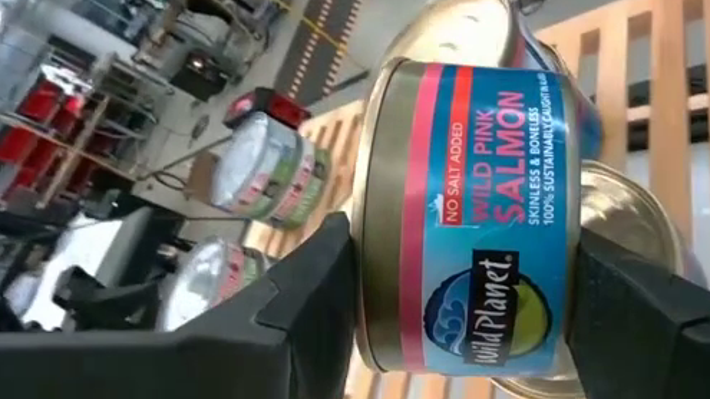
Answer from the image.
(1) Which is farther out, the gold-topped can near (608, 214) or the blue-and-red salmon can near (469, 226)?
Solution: gold-topped can
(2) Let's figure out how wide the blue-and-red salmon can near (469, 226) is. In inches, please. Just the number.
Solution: 1.6
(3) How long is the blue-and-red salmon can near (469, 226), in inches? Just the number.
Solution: 2.6
